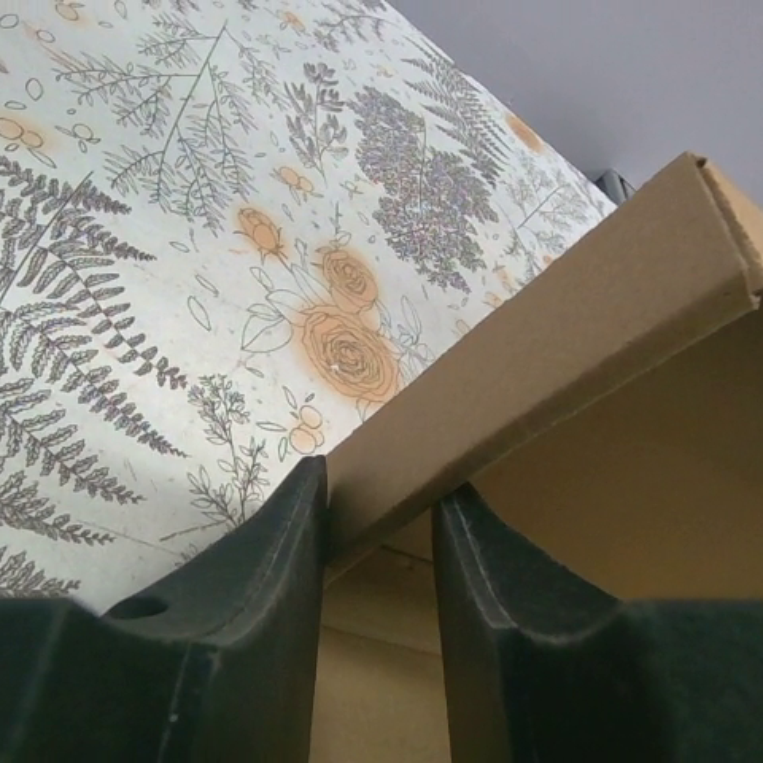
| the box seen at (692, 420) L-R distance from jaws | Right: 2.5 in. |
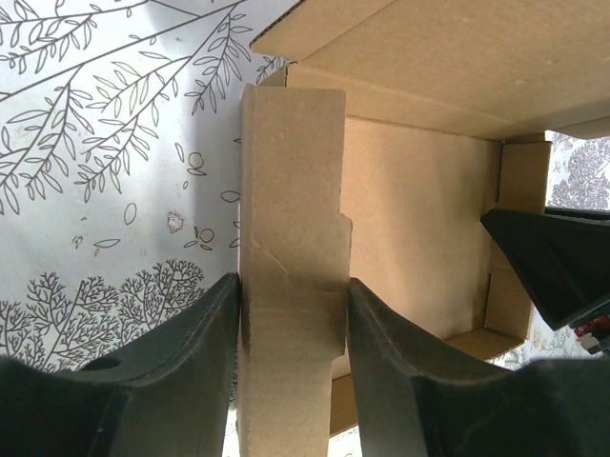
| the box seen at (395, 126) L-R distance from jaws | Right: 2.0 in. |
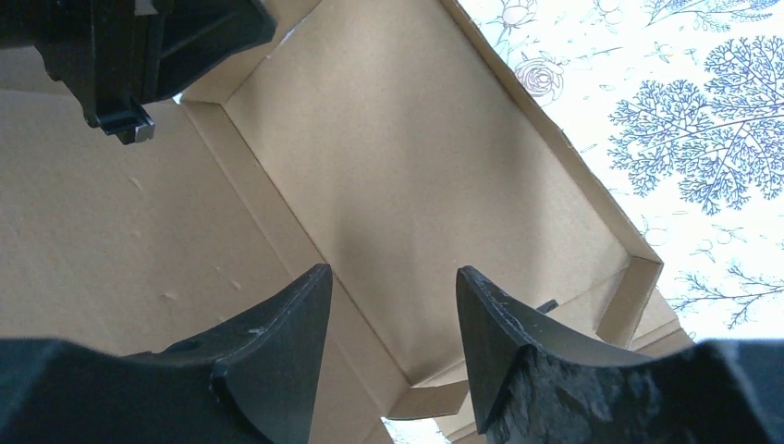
| the box seen at (358, 152) L-R distance from jaws | Left: 0.8 in. |
